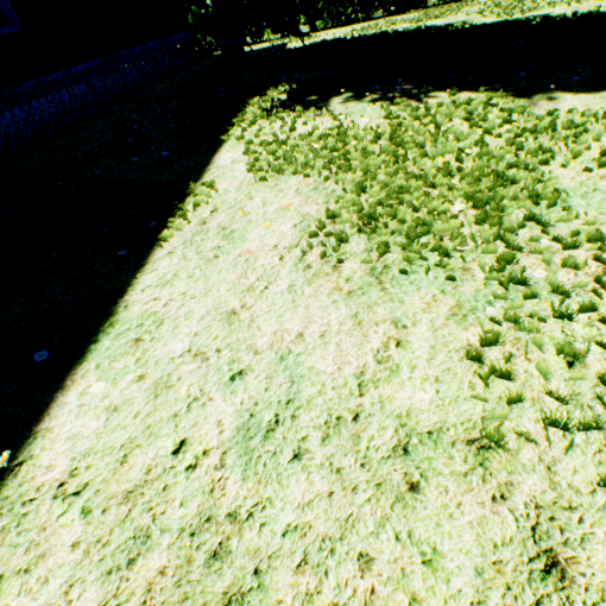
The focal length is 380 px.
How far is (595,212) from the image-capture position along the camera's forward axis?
8.98 feet

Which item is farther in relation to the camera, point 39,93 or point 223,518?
point 39,93

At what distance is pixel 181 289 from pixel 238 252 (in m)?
0.56

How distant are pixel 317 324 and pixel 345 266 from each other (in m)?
0.59

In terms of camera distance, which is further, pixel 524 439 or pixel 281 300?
pixel 281 300

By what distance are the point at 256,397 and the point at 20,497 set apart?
1130mm

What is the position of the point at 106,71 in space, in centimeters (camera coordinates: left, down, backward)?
(588, -692, -1053)

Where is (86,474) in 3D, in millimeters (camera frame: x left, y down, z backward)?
(993, 776, -1715)

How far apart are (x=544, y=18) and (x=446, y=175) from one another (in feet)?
28.8

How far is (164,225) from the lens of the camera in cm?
352

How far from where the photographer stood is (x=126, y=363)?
2223 mm

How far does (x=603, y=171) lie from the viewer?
3.15 m

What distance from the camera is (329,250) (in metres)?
2.84

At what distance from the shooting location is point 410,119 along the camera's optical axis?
4.73 m

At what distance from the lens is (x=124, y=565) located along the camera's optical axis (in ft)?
4.68

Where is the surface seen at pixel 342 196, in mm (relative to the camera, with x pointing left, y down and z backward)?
(-349, -972, -3415)

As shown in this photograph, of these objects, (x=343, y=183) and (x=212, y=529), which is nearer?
(x=212, y=529)

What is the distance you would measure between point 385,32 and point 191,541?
47.9 ft

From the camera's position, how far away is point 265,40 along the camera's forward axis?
58.5 feet

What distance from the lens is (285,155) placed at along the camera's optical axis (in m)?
4.52

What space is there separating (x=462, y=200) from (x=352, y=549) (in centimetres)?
256

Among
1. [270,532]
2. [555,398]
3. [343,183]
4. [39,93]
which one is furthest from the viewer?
[39,93]

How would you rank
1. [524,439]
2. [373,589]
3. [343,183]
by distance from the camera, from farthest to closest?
[343,183], [524,439], [373,589]
